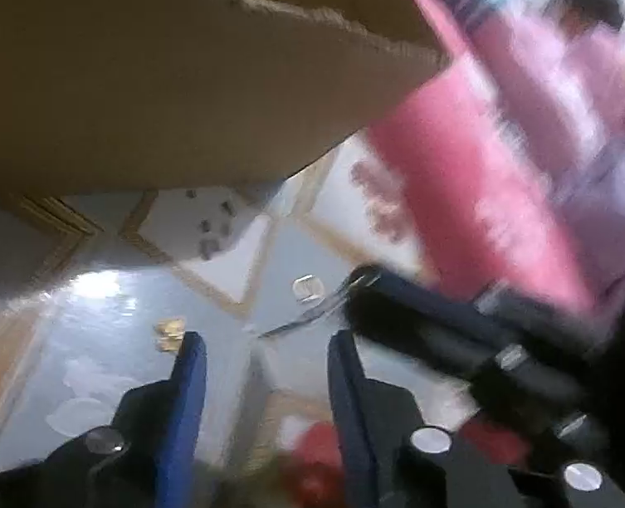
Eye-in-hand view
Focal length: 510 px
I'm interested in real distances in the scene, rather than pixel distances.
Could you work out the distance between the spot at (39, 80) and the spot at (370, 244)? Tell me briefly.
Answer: 23.0 cm or so.
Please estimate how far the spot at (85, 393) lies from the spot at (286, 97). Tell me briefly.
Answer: Just about 12.0 cm.
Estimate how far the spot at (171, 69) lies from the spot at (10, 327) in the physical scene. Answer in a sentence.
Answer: It's about 9.2 cm.
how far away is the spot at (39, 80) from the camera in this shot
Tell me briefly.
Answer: 10.1 cm from the camera.
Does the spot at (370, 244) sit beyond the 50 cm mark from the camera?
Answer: no
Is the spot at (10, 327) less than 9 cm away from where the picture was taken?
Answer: no
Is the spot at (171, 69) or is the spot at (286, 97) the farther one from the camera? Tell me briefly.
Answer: Probably the spot at (286, 97).
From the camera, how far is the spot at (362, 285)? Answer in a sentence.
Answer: I'd estimate 12.9 cm.
